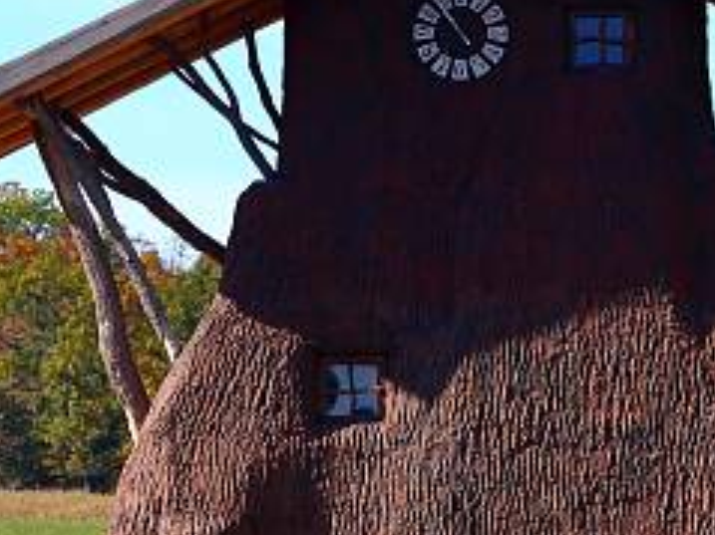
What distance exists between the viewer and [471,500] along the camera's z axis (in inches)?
1331

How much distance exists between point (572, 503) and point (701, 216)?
2.76m

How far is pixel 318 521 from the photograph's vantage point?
111 ft

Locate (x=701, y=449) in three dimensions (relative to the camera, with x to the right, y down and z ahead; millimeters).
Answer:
(2963, 1573, 33643)

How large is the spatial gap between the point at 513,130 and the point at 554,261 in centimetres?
125

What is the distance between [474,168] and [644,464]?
304 cm

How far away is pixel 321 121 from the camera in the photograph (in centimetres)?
3456

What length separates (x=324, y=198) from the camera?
3437 centimetres

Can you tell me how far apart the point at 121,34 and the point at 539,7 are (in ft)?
12.8

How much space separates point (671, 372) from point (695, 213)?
1.44 metres

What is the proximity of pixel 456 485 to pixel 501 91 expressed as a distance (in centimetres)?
354

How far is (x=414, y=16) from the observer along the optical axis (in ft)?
113

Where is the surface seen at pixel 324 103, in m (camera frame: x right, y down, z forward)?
(-0.29, -1.45, 34.62)

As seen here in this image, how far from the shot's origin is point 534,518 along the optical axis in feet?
111

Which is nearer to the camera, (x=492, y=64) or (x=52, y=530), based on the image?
(x=492, y=64)

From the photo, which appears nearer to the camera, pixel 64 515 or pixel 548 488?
pixel 548 488

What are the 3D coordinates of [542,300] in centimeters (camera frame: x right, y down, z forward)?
(162, 29, 3406)

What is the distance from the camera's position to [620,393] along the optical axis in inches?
1330

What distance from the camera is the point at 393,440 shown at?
3392 centimetres

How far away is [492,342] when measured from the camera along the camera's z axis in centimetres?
3404
